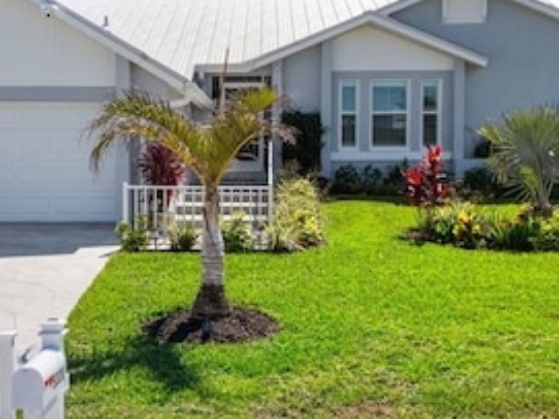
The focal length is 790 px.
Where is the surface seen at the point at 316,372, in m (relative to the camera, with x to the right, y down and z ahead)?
(0.30, 1.31, 6.42)

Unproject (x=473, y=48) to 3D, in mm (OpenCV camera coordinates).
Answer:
(5207, -4338, 21484)

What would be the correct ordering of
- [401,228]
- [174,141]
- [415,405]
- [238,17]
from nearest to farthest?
[415,405]
[174,141]
[401,228]
[238,17]

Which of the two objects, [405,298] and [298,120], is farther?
[298,120]

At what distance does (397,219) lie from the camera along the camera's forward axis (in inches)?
626

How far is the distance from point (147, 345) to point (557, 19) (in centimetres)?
1784

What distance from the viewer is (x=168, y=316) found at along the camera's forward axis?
7.99m

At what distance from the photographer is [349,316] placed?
821cm

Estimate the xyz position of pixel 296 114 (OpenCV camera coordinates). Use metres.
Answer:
(0.41, -2.42, 20.11)

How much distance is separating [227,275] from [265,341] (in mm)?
3291

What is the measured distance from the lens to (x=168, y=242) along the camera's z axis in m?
12.8

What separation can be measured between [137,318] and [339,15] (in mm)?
19048

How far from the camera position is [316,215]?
14037 mm

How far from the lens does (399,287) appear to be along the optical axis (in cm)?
968

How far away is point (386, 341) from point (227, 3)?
70.2 feet

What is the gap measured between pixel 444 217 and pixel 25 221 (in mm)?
8185

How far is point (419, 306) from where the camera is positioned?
8.72m

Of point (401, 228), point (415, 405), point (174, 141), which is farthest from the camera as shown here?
point (401, 228)

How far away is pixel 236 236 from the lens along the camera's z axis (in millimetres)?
12474

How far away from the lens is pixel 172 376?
6.25 metres

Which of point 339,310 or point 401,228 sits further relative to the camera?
point 401,228

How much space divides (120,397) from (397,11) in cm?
1736

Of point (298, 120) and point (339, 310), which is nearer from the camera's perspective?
point (339, 310)
